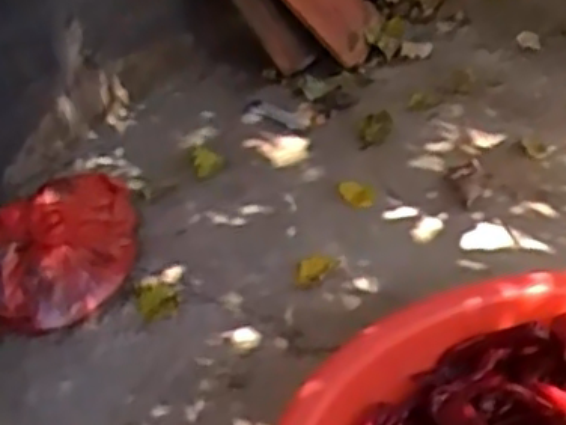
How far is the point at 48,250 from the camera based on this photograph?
1139 millimetres

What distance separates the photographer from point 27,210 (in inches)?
46.66

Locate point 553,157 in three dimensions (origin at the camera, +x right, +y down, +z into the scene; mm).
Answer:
(411, -84, 1368)

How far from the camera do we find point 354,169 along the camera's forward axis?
1366mm

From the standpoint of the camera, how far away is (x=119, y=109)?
150.2 cm

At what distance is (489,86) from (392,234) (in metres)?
0.419

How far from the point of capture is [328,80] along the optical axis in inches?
62.87

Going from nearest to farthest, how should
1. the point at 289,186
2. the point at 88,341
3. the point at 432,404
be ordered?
the point at 432,404 < the point at 88,341 < the point at 289,186

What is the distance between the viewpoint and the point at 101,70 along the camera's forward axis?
144.4cm

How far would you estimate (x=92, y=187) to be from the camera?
1.254m

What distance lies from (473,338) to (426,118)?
2.228 feet

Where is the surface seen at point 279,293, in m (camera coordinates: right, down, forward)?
(-0.005, 0.106, 1.172)

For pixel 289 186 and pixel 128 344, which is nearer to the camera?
pixel 128 344

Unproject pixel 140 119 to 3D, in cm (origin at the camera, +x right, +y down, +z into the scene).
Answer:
(-24.4, -15.9, 152.1)

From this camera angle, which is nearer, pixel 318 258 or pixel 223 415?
pixel 223 415

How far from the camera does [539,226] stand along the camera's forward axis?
124.6cm

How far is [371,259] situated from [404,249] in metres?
0.053

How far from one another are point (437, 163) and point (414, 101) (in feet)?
0.486

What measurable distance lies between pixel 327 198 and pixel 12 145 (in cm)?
46.0

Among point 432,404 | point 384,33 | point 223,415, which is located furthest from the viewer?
point 384,33

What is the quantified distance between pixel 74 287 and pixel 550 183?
2.298 feet

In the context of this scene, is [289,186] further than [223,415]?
Yes

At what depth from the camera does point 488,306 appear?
34.08 inches
